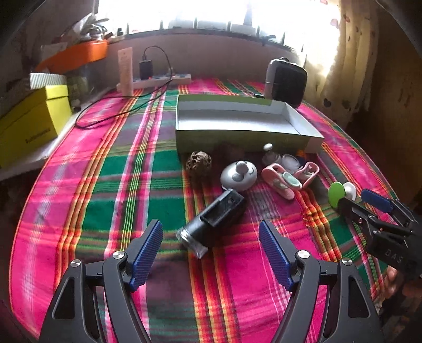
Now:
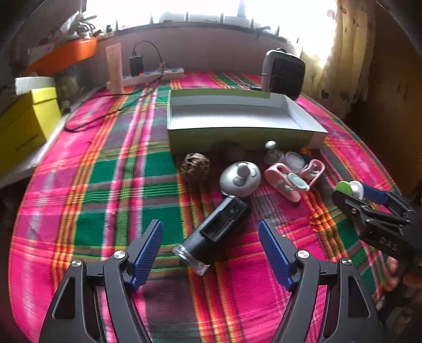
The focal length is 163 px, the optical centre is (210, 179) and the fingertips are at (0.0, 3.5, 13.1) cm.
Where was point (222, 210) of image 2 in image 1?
[221, 201]
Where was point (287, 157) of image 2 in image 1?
[283, 159]
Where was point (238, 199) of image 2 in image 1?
[236, 192]
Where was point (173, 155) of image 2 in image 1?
[179, 154]
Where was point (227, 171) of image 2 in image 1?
[227, 169]
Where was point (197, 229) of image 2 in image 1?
[198, 216]
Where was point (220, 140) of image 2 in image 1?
[223, 141]
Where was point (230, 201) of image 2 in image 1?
[228, 194]
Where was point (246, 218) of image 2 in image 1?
[242, 209]
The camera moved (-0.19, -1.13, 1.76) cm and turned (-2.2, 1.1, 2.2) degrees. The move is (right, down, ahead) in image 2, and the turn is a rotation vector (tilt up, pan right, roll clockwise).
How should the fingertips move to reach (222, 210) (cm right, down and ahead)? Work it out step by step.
In image 1: (221, 201)
Lens distortion: small
Without the rotation = (221, 201) rotated by (2.2, -1.1, -2.2) degrees = (219, 194)
Parallax in y = 194 - 210 = -16 px
Pixels from centre = 194 - 179 = 15 px
Depth = (focal length · move down - pixels from centre · move ahead) / parallax = (163 · (-1.13) - 15 · 1.76) / (-16) = (-184.19 - 26.4) / (-16) = -210.59 / (-16) = 13.2 cm
Right of the camera = (x - centre x) · depth / focal length = (222 - 210) · 13.2 / 163 = 1.0 cm
Down from the camera = (y - centre y) · depth / focal length = (210 - 179) · 13.2 / 163 = 2.5 cm
From the fingertips = (right, down, depth) - fingertips = (1.0, 2.5, 13.2) - (0.0, 3.5, 13.1) = (1.0, -1.0, 0.1) cm
Between the fingers? yes
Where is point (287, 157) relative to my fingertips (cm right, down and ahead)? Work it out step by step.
In image 1: (283, 159)
Lens distortion: small
Without the rotation = (283, 159) rotated by (2.2, -1.1, -2.2) degrees = (279, 150)
Parallax in x = 279 - 287 = -8 px, too small to triangulate
Estimated depth ≈ 17.8 cm
Right of the camera ≈ 9.1 cm
Down from the camera ≈ -2.6 cm
From the fingertips = (right, down, depth) - fingertips = (9.1, -2.6, 17.8) - (0.0, 3.5, 13.1) = (9.1, -6.1, 4.7) cm
Between the fingers? no
